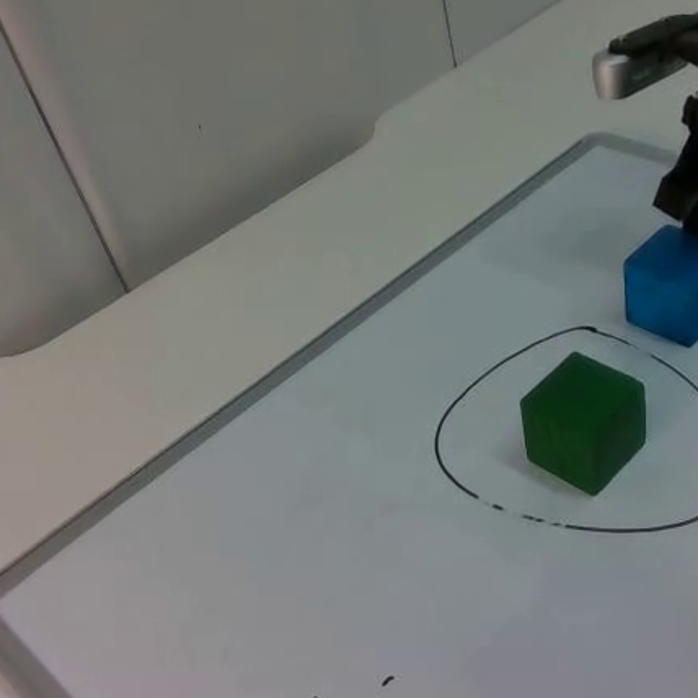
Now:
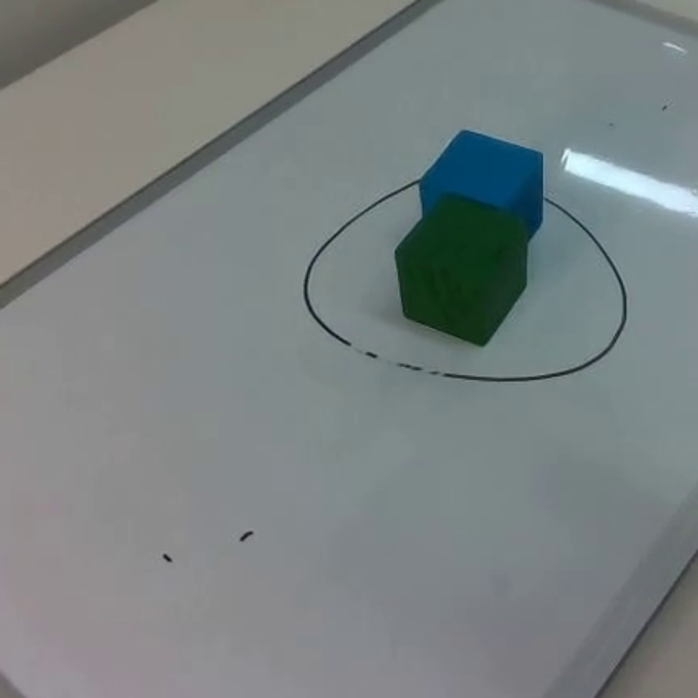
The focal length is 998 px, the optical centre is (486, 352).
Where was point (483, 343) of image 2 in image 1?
[598, 492]
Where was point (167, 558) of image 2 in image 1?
out of view
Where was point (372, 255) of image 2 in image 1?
[496, 411]
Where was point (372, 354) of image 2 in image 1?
[498, 506]
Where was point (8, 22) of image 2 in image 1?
[176, 208]
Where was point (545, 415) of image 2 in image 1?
[661, 565]
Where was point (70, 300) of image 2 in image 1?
[229, 456]
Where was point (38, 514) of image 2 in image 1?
[201, 654]
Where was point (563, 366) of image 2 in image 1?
[677, 517]
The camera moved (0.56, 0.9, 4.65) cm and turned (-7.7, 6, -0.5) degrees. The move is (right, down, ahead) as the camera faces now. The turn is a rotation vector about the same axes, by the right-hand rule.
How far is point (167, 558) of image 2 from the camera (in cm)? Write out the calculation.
Match in image 1: out of view, so can't triangulate
Estimated depth ≈ 42.7 cm
